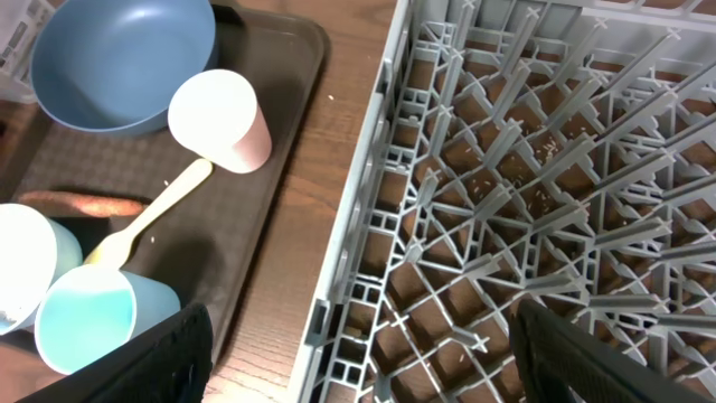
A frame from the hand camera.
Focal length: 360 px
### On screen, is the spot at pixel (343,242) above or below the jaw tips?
In the picture, the spot at pixel (343,242) is above the jaw tips.

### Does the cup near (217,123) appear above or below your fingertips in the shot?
The cup near (217,123) appears above the fingertips in the shot.

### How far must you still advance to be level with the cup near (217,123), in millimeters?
Counting only the direction the gripper points, the cup near (217,123) is ahead of the jaw tips by 230 mm.

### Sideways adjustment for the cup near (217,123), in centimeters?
To line the gripper up with the cup near (217,123), it needs to move 11.7 cm left.

